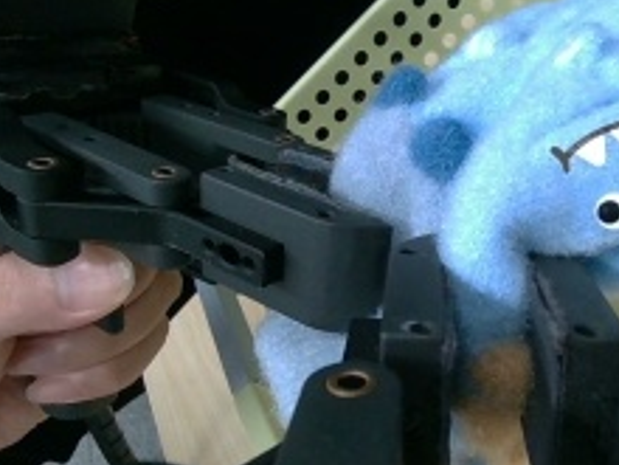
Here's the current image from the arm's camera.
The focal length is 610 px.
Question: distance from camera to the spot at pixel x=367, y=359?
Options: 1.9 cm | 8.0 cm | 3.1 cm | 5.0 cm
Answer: 8.0 cm

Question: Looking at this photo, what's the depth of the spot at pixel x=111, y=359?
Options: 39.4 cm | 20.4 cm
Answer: 20.4 cm

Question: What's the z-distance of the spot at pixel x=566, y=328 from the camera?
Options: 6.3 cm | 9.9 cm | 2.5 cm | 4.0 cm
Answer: 6.3 cm

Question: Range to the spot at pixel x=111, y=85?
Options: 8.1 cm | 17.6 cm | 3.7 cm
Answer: 17.6 cm

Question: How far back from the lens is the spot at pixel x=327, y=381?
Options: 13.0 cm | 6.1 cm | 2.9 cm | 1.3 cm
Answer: 6.1 cm

